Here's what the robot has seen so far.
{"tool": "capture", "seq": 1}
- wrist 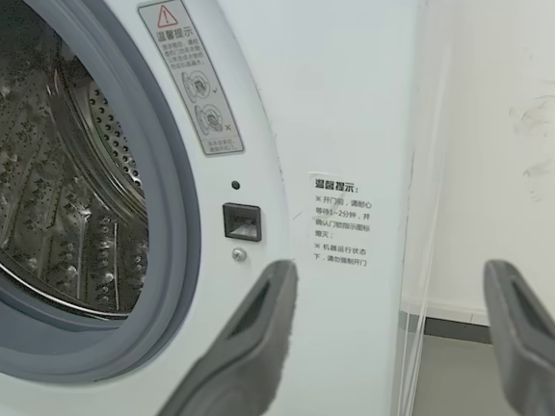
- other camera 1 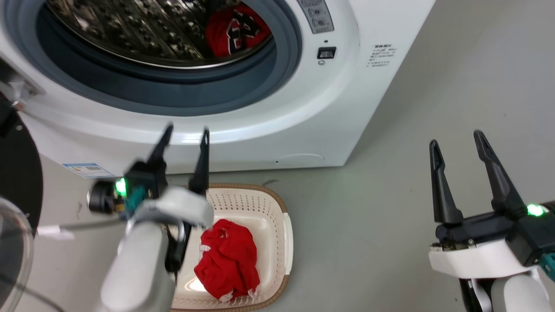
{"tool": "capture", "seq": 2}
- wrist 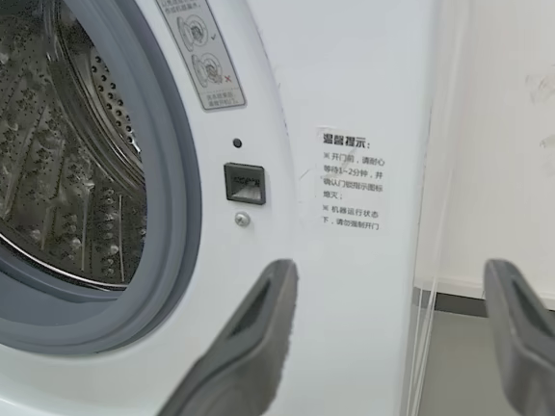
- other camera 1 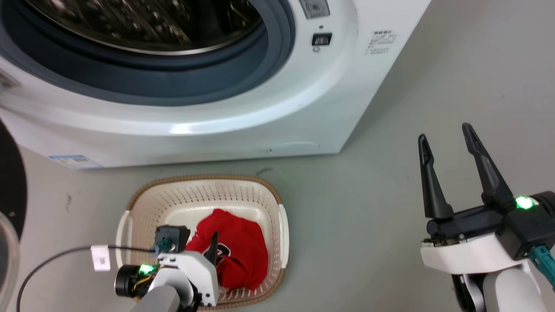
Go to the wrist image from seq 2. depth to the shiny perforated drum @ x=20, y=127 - 71.7 centimeters
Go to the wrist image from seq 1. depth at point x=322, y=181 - 24.4 centimeters
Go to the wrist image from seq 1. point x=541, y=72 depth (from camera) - 70.1 centimeters
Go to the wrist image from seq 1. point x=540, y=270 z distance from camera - 79.4 centimeters
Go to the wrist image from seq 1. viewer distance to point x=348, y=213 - 24.5 centimeters
